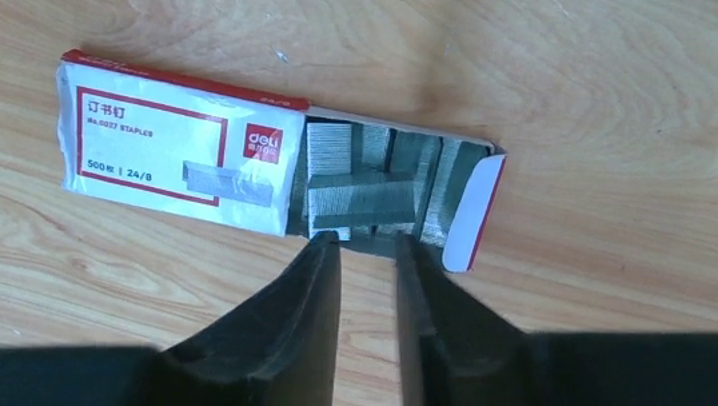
Range to the small red-and-white box seen at (175, 154)? No need to be exact.
=> Approx. 159 millimetres.
depth of pixel (271, 99)
No need to be exact.
=> Approx. 157 millimetres.
Give an estimate of the distance between the small red-and-white box seen at (175, 154) and pixel (678, 30). No need to be exact.
=> Approx. 138 millimetres.
